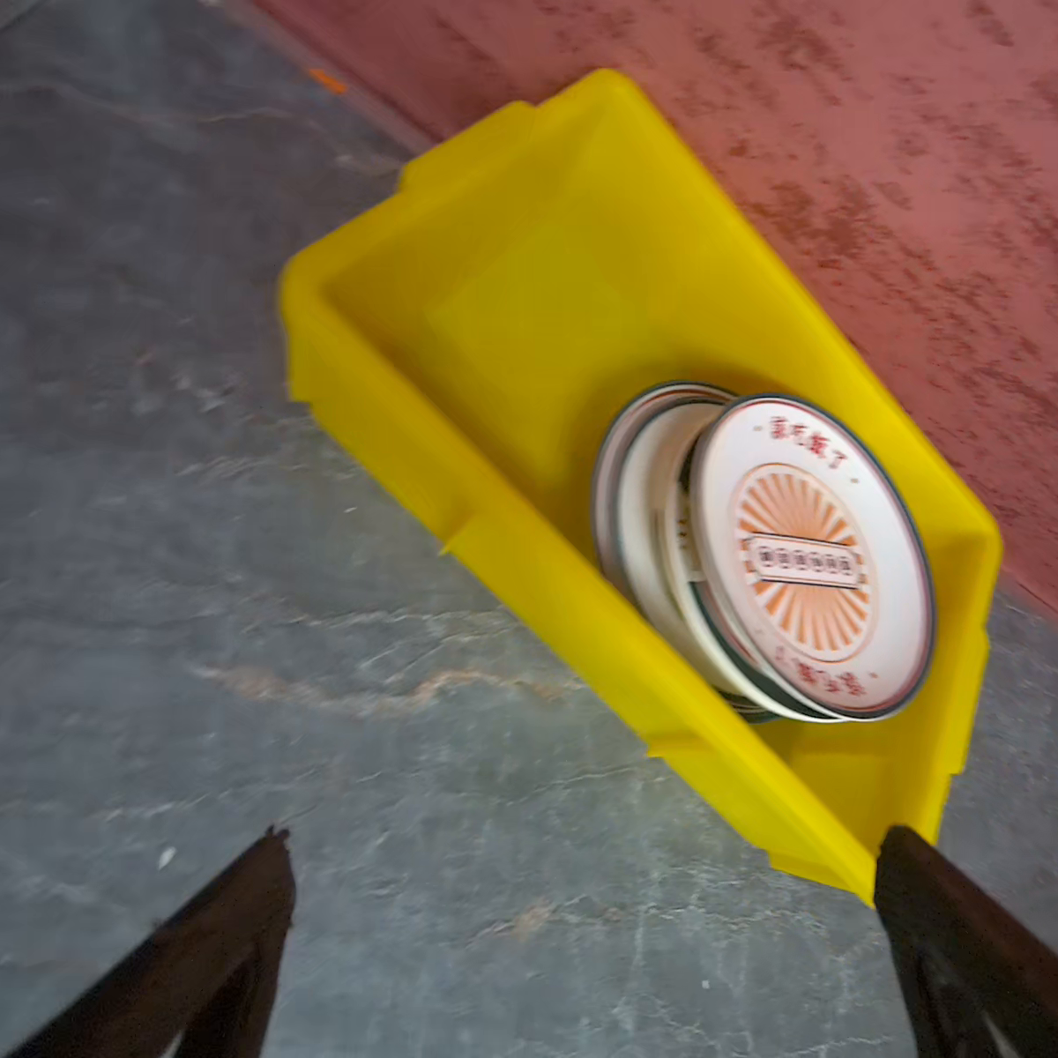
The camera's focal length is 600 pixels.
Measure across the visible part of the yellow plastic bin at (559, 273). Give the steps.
True span ≈ 37.7 cm
Opposite edges: (401, 176), (965, 756)
Span in the image = √((965 − 401)² + (756 − 176)²) = 809 px
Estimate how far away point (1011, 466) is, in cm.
47.4
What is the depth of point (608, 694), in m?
0.32
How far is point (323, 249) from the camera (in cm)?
22.3
